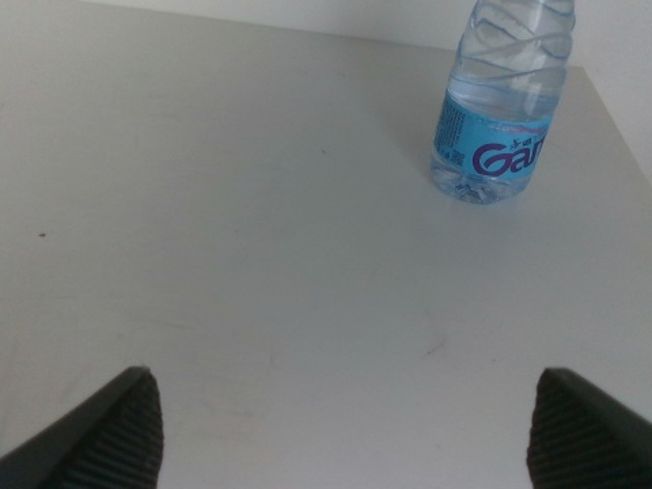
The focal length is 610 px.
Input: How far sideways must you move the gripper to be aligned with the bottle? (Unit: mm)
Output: 99 millimeters right
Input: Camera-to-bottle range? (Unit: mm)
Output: around 349 millimeters
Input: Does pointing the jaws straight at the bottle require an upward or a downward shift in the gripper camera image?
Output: up
